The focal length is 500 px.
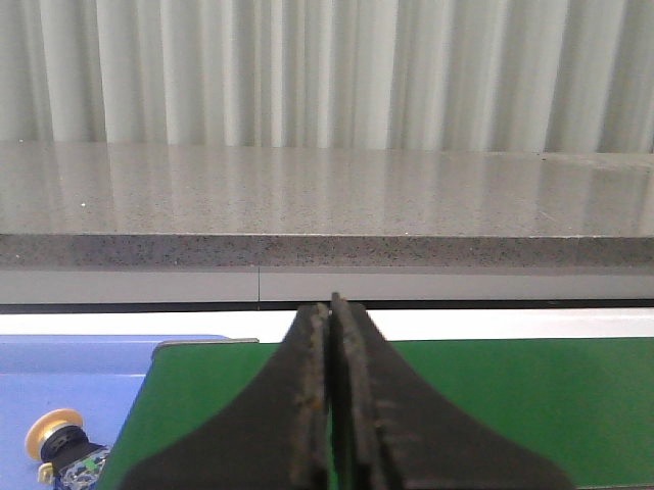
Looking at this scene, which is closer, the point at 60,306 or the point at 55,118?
the point at 60,306

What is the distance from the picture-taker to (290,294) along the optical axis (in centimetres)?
59.9

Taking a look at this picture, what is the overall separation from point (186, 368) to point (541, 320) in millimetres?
415

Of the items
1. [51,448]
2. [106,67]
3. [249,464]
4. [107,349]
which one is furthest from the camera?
[106,67]

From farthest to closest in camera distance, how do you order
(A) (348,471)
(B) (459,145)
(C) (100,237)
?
(B) (459,145) → (C) (100,237) → (A) (348,471)

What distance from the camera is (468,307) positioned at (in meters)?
0.618

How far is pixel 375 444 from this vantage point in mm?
69

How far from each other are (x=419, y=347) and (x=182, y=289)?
1.015 ft

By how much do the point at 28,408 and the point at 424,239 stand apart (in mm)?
415

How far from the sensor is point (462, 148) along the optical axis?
49.15 inches

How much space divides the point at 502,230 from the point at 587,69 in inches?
31.68

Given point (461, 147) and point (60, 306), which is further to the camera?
point (461, 147)

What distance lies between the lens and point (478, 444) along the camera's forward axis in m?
0.065

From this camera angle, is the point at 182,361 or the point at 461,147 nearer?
the point at 182,361

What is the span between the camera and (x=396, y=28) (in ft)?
3.776

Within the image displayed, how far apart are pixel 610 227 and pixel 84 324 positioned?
0.632m

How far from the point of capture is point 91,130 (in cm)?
116.9

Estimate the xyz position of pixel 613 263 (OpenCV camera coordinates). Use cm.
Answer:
(34.6, 5.0, 61.2)

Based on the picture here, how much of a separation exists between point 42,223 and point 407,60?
2.865 ft

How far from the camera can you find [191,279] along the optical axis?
582 mm

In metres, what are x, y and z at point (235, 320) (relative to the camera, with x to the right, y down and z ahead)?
(-0.105, 0.112, 0.572)

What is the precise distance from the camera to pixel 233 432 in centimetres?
6.8

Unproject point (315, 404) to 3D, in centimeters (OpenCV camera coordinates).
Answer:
(-0.2, 2.8, 7.8)
